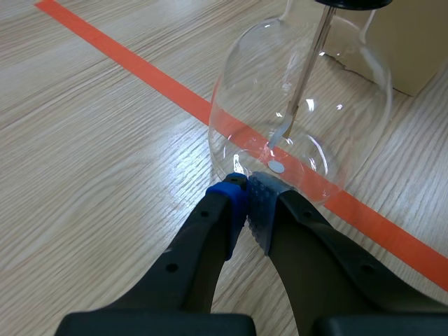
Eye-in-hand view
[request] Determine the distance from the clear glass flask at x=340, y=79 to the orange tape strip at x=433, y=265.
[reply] About 0.170 m, straight-line.
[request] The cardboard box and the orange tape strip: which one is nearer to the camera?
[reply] The orange tape strip.
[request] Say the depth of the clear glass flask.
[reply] The camera is 0.254 m from the clear glass flask.
